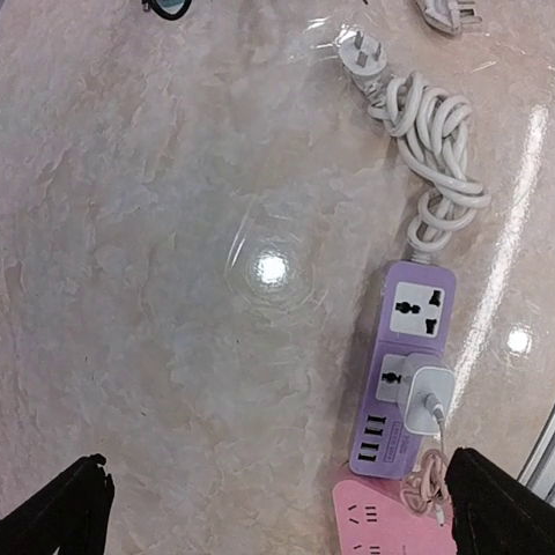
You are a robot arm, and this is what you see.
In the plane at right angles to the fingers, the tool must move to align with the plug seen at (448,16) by 138 mm to the right and 159 mm up.
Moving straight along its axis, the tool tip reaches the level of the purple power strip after 168 mm.
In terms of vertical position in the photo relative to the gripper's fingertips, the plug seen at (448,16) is further up.
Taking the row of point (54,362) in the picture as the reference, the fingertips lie below it.
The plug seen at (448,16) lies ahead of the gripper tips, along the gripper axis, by 254 mm.
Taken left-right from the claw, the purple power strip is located 100 mm to the right.
